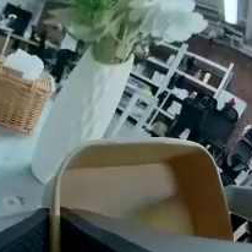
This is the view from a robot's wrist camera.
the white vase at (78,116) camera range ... 20 centimeters.
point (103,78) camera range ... 19 centimeters.
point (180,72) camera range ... 378 centimeters.
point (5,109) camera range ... 27 centimeters.
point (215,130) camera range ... 234 centimeters.
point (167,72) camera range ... 397 centimeters.
